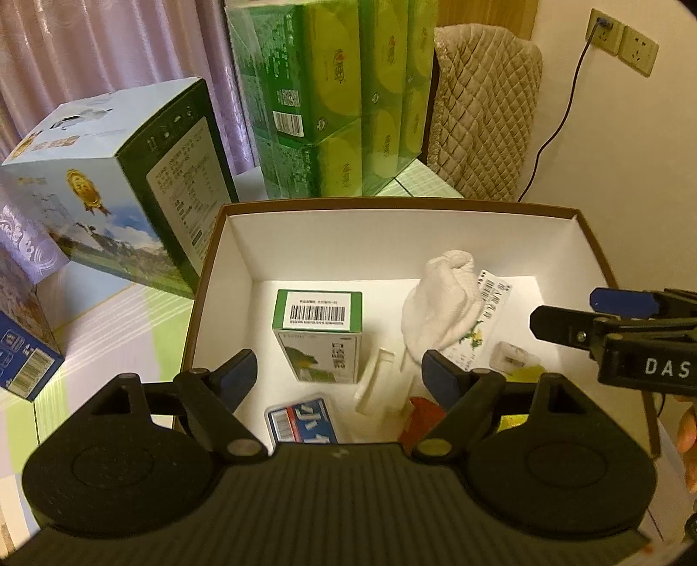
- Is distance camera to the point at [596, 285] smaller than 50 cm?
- yep
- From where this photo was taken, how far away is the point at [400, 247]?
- 30.6 cm
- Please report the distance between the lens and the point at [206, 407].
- 7.5 cm
